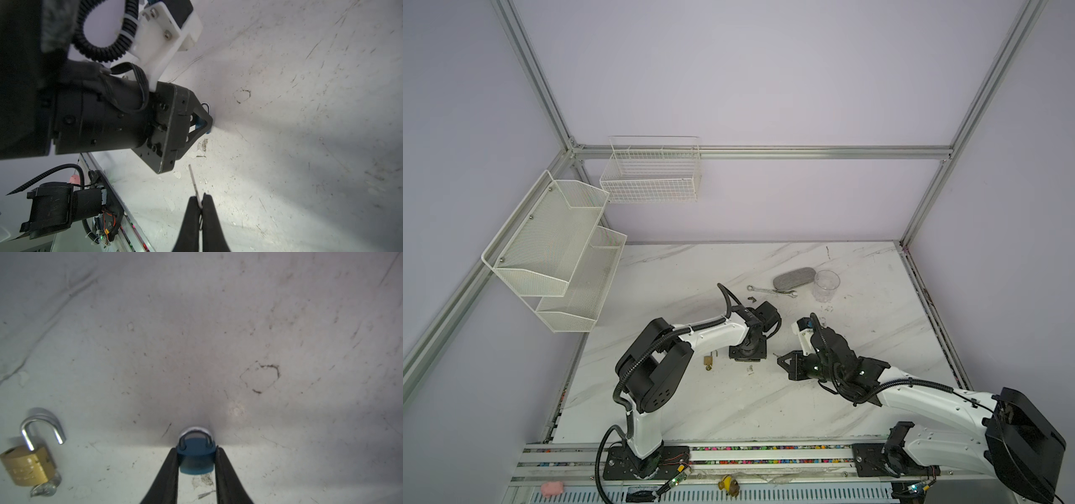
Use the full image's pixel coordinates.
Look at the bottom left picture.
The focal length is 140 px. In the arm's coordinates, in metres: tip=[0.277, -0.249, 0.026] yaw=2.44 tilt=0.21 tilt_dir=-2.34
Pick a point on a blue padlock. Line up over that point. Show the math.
Blue padlock: pixel (195, 445)
Spot straight below the gripper: (196, 458)
Offset right in the picture ≈ -0.001 m
Offset up in the picture ≈ 0.010 m
Picture right, in the arm's axes = (cos(yaw), sin(yaw)) = (cos(2.44), sin(2.44)) = (-0.764, 0.645)
Picture up, in the arm's axes = (-sin(yaw), cos(yaw)) = (-0.645, -0.764)
Move = offset right · picture right + offset up · picture up = -0.001 · (-0.764, 0.645) + 0.010 · (-0.645, -0.764) = (-0.006, -0.008) m
Target = tip + move = (0.277, -0.249) + (-0.006, -0.008) = (0.271, -0.257) m
Distance to move = √((-0.006)² + (-0.008)²) = 0.010 m
Lined up before the move (within 0.02 m)? 0.010 < 0.02, so yes
